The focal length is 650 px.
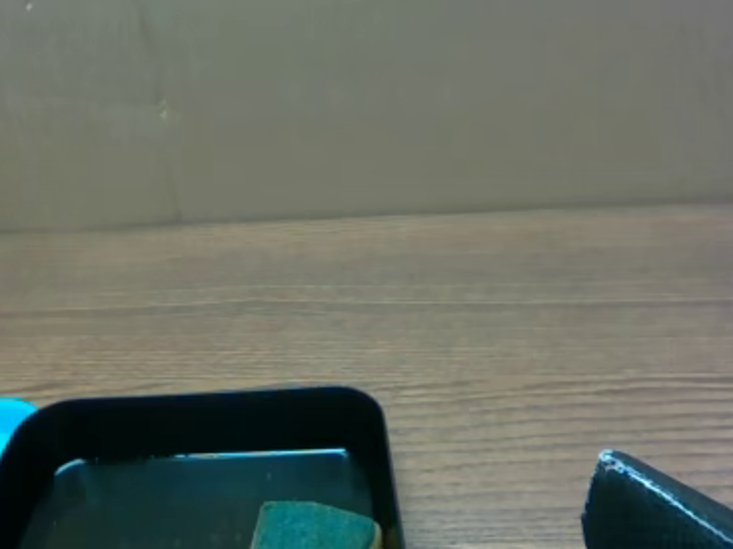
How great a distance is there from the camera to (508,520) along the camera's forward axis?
319 mm

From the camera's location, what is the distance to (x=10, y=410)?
14.40 inches

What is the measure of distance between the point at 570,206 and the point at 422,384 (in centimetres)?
30.1

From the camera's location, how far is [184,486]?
330 mm

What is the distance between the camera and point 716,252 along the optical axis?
0.547 metres

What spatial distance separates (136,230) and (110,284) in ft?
0.369

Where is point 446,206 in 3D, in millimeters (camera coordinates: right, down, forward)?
(73, -64, 626)

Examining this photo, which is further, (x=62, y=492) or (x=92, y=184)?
(x=92, y=184)

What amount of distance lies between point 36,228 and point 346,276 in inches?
13.26

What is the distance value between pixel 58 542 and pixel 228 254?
308 millimetres

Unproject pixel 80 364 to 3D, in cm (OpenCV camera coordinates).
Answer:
(-19.7, 6.3, 42.9)

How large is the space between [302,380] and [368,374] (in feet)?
0.137

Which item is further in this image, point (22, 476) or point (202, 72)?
point (202, 72)

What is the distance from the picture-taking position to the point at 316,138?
0.587 metres

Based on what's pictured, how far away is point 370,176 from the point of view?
0.607m

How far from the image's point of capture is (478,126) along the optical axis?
0.587 metres

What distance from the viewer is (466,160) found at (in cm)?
60.3

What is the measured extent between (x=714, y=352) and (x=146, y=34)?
484 mm

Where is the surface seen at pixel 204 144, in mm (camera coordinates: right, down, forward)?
(-150, -121, 584)

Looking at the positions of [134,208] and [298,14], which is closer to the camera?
[298,14]

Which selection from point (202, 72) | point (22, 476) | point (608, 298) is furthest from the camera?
point (202, 72)

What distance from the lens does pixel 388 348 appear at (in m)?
0.441

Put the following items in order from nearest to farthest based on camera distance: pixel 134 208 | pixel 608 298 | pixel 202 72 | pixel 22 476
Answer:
pixel 22 476 < pixel 608 298 < pixel 202 72 < pixel 134 208
